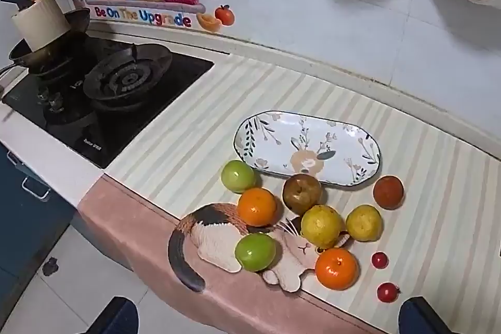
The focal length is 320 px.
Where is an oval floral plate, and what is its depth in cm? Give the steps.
Location: (277, 142)
Edge pixels: (235, 135), (379, 160)
Span in pixels = sqrt((379 - 235)^2 + (160 - 135)^2) = 146 px
Actual span ≈ 28.1 cm
Distance = focal length * actual span / span in pixels = 320 * 28.1 / 146 = 61.6 cm
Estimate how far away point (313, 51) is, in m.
0.693
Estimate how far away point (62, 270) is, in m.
1.300
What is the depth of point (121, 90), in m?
0.706
